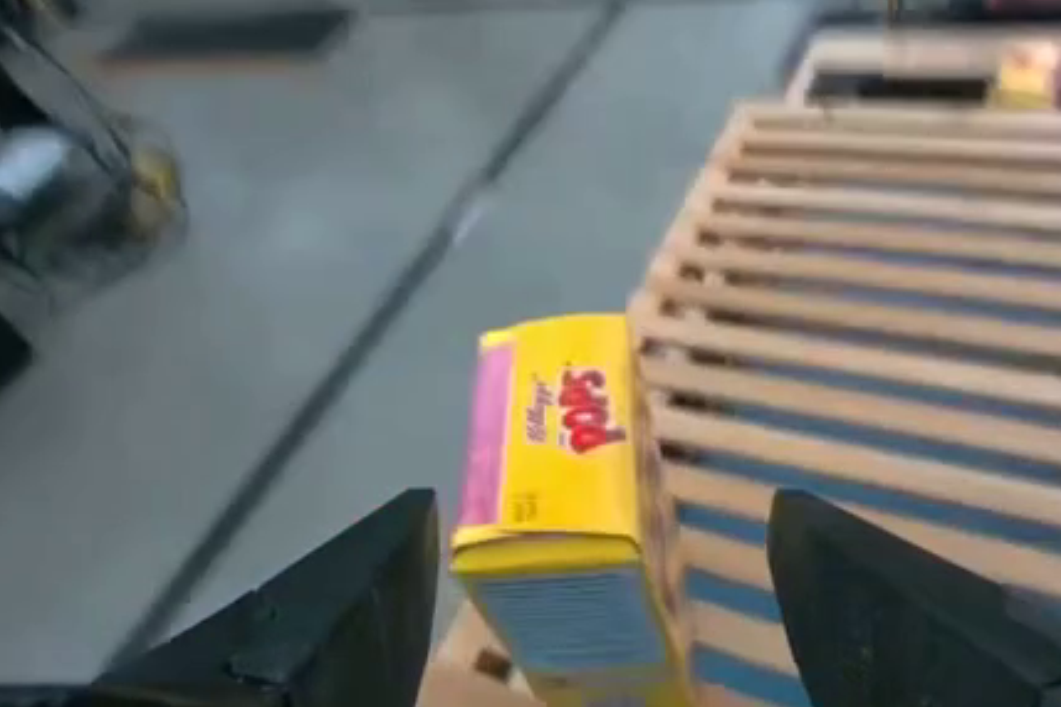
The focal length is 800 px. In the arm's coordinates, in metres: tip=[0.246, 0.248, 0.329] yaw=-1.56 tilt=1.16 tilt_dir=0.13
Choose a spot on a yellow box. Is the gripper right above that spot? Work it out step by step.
Yellow box: pixel (562, 537)
Going straight down, the gripper lands: below the picture
Error right in the picture: about -0.018 m
Error up in the picture: about 0.033 m
Picture right, in the arm's axes = (cos(yaw), sin(yaw)) = (cos(-1.56), sin(-1.56)) = (0.011, -1.000)
Picture up, in the arm's axes = (-sin(yaw), cos(yaw)) = (1.000, 0.011)
Move = error right * picture right + error up * picture up = -0.018 * (0.011, -1.000) + 0.033 * (1.000, 0.011) = (0.033, 0.018) m
Target = tip + move = (0.246, 0.248) + (0.033, 0.018) = (0.279, 0.266) m
Distance to move = sqrt(0.033^2 + 0.018^2) = 0.038 m
Lined up (within 0.02 m)? 0.038 >= 0.02, so no
